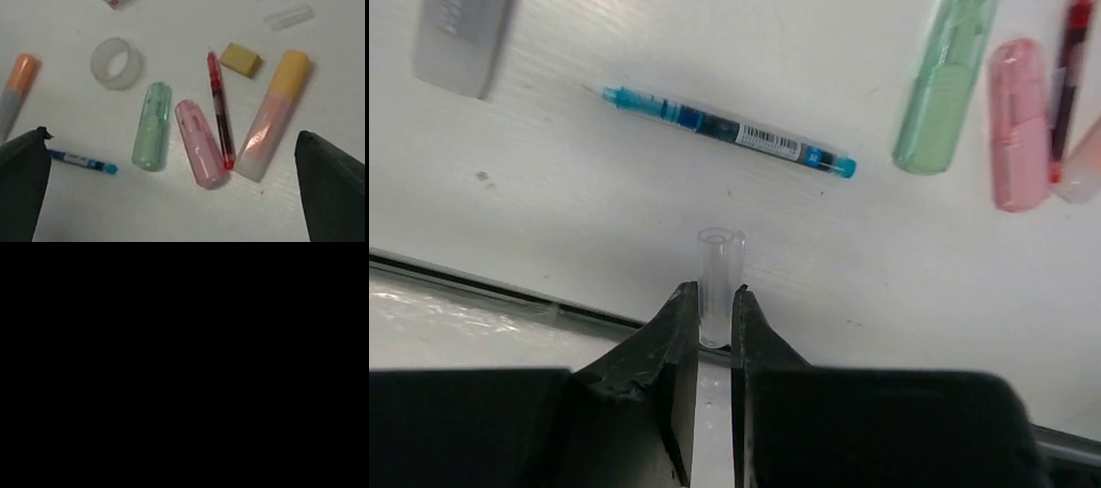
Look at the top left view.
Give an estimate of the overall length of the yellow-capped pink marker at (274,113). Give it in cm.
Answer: 11.6
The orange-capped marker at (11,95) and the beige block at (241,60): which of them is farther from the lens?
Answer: orange-capped marker
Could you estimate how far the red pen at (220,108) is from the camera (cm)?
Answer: 43.7
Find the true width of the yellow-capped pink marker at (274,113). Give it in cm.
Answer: 2.6
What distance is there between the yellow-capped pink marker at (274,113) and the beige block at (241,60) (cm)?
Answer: 6.2
